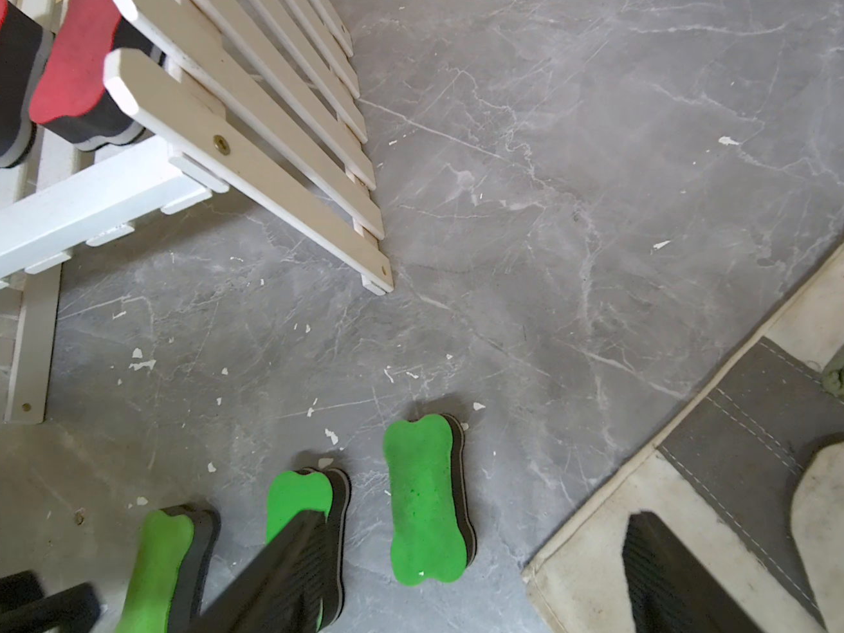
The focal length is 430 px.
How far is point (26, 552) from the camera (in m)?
0.29
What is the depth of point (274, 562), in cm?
7.6
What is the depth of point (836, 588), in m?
0.17
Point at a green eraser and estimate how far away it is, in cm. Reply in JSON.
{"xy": [435, 540], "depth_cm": 20.8}
